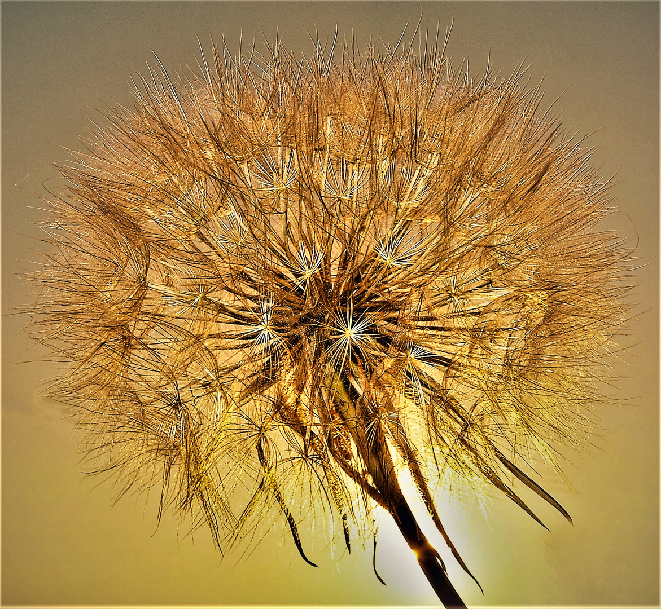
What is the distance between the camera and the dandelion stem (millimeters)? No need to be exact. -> 88
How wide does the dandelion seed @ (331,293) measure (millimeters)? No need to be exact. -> 83
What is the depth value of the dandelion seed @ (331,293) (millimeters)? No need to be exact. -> 80
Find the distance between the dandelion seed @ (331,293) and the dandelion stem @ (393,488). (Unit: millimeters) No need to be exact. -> 30
